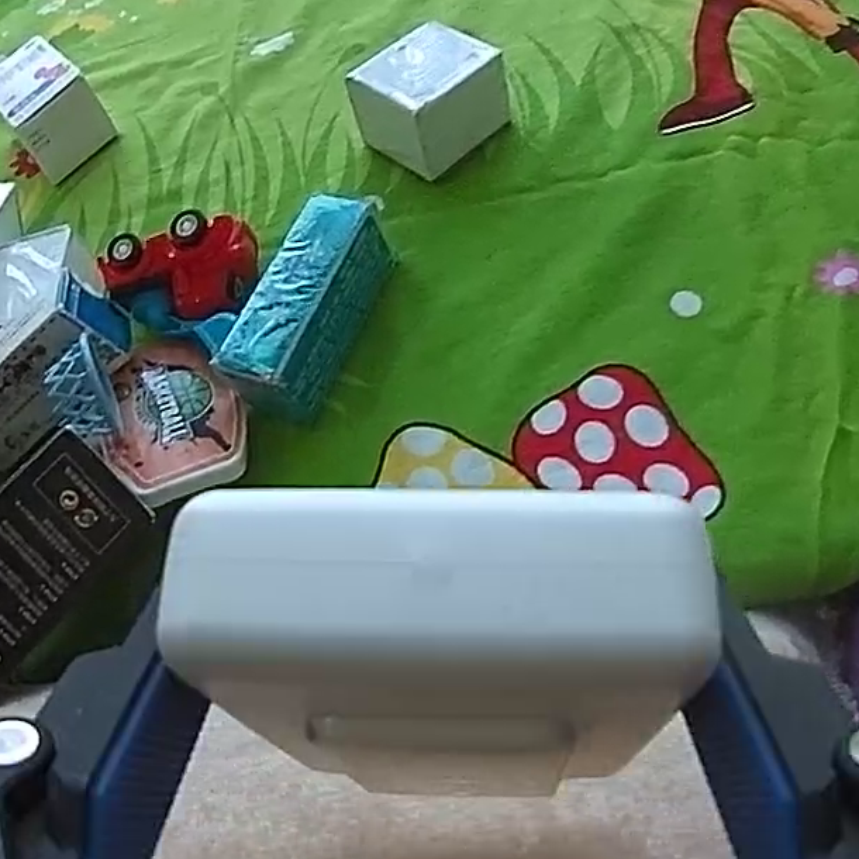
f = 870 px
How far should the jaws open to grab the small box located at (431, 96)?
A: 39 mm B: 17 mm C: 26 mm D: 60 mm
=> D
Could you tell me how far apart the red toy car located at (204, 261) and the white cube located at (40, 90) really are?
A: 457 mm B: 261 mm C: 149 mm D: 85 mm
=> C
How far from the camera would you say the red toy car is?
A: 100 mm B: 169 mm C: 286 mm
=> C
